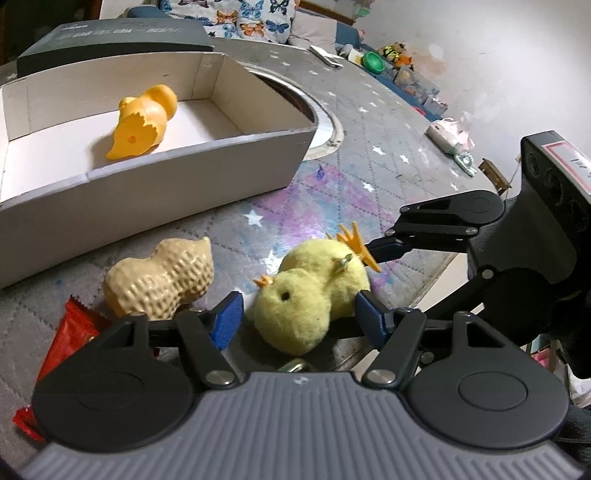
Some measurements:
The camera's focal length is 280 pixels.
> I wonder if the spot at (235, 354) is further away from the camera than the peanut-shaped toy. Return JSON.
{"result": true}
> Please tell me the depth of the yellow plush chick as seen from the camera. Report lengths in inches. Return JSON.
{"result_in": 5.7}
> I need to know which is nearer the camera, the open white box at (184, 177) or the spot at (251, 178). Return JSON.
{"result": "open white box at (184, 177)"}
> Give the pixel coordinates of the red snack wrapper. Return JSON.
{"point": [70, 328]}
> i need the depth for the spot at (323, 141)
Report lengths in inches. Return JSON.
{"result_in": 14.1}
